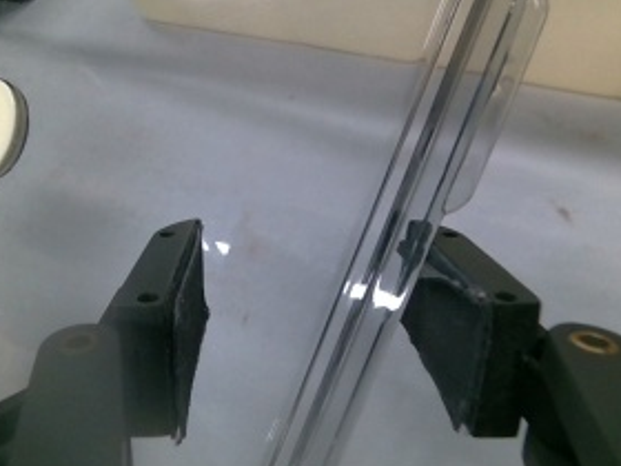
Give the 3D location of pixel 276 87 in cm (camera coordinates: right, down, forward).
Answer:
(-1.4, -5.9, 19.5)

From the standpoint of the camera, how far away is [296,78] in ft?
0.640

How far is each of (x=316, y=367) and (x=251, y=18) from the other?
0.149m

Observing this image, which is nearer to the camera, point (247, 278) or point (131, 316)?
point (131, 316)

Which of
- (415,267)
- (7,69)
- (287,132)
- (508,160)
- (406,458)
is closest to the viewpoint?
(415,267)

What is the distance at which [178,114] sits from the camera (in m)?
0.203

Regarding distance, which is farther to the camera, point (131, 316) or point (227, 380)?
point (227, 380)

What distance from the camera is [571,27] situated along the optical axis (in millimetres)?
145

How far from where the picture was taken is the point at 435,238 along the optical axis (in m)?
0.092

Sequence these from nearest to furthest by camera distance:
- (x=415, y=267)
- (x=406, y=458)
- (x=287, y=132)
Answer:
(x=415, y=267) → (x=406, y=458) → (x=287, y=132)

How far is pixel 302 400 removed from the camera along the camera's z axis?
135 millimetres

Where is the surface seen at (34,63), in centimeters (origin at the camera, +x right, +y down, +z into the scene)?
(-15.2, -9.4, 25.0)

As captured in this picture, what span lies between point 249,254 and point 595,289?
9.9 centimetres

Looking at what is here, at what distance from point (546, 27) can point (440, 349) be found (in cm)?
10.4

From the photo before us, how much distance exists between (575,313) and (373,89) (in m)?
0.101

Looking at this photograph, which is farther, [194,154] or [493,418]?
[194,154]

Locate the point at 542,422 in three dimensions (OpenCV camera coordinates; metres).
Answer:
(0.031, 0.026, 0.069)

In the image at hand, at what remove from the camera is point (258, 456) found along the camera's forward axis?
0.131 meters

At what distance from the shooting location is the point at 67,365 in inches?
2.34

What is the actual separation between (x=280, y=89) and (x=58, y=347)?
0.152 metres

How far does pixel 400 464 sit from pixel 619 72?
13.1 cm

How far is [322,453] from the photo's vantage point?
0.128m

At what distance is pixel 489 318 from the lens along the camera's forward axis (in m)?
0.071
